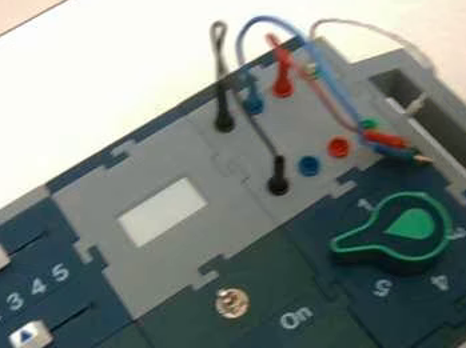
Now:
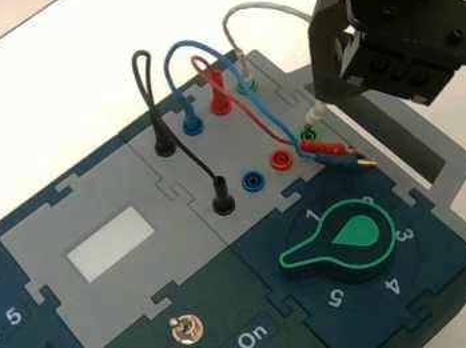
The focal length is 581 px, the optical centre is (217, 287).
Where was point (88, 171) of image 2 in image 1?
[146, 138]
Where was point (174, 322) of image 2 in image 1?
[221, 293]
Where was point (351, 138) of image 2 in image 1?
[409, 134]
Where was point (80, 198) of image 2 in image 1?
[135, 164]
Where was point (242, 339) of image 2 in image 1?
[285, 318]
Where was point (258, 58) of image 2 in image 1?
[324, 45]
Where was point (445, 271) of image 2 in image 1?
out of view
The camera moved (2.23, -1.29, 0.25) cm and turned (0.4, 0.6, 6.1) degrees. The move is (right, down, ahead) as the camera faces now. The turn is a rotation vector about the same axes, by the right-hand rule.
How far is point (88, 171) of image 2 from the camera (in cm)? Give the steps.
In image 1: (146, 138)
Lens distortion: small
Corrected for the turn = (146, 138) rotated by (-0.4, -0.6, -6.1) degrees = (125, 151)
Disparity in x = 125 - 88 = 37 px
Pixels from centre = 125 - 217 = -92 px
Depth = (focal length × move right - pixels from centre × move ahead) / disparity = (581 × 2.23 - (-92) × 0.25) / 37 = (1295.63 - (-23)) / 37 = 1318.63 / 37 = 35.6 cm
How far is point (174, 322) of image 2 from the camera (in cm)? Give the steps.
In image 1: (221, 293)
Lens distortion: small
Corrected for the turn = (221, 293) rotated by (-0.4, -0.6, -6.1) degrees = (216, 297)
Disparity in x = 216 - 174 = 42 px
Pixels from centre = 216 - 217 = -1 px
Depth = (focal length × move right - pixels from centre × move ahead) / disparity = (581 × 2.23 - (-1) × 0.25) / 42 = (1295.63 - (-0.25)) / 42 = 1295.88 / 42 = 30.9 cm
